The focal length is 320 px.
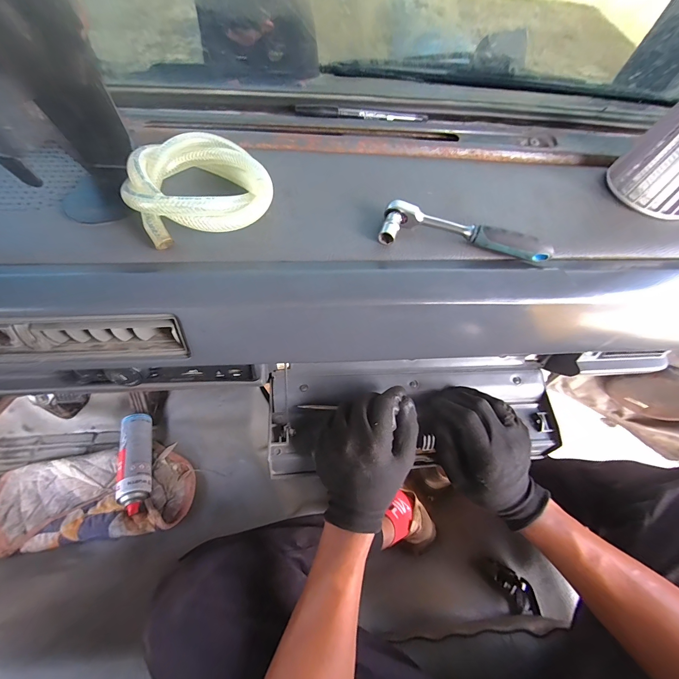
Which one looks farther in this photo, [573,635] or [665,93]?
[573,635]

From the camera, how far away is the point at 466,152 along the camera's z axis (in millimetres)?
317

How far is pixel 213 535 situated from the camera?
0.69 metres

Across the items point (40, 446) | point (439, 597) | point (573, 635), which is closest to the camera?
point (573, 635)

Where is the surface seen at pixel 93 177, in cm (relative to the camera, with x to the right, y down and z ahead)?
(-21.7, -14.3, 27.9)

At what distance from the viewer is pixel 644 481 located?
17.48 inches

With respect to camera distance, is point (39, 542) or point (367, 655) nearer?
point (367, 655)

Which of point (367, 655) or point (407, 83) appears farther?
point (367, 655)

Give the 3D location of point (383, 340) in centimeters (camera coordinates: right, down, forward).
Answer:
(3.4, 0.1, 25.1)

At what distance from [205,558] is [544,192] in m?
0.54

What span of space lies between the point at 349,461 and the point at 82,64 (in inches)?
14.58

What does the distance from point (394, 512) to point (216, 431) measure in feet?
1.56

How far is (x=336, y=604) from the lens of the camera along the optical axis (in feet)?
1.01

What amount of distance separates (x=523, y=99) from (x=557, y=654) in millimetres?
665

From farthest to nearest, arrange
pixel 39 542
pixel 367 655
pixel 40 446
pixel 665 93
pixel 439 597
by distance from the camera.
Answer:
1. pixel 40 446
2. pixel 39 542
3. pixel 439 597
4. pixel 367 655
5. pixel 665 93

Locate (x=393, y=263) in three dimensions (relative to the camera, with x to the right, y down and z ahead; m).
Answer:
(0.043, -0.060, 0.251)

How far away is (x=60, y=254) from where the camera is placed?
0.774ft

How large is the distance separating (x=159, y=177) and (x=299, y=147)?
0.13 meters

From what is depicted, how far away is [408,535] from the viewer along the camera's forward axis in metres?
0.63

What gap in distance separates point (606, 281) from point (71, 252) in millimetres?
413

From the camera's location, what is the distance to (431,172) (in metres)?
0.30

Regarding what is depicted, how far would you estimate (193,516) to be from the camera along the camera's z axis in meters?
0.70

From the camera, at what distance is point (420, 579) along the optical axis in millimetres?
623
